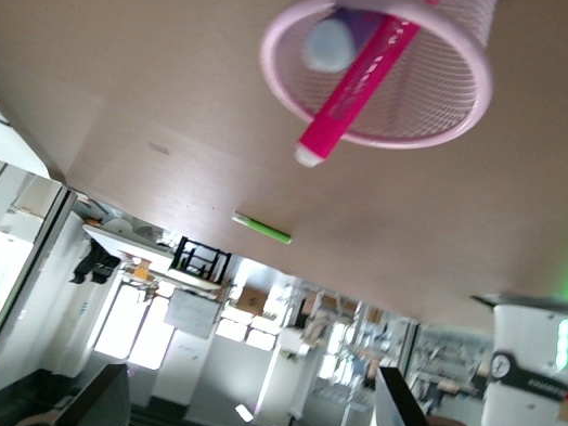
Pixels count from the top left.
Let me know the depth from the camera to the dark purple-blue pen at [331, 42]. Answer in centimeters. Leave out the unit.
16.0
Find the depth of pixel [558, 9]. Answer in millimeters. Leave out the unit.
220
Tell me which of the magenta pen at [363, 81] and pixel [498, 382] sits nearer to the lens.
magenta pen at [363, 81]
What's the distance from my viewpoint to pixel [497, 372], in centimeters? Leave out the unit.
73.5
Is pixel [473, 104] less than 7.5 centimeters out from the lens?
Nope
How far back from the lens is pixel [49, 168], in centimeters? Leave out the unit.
104.3
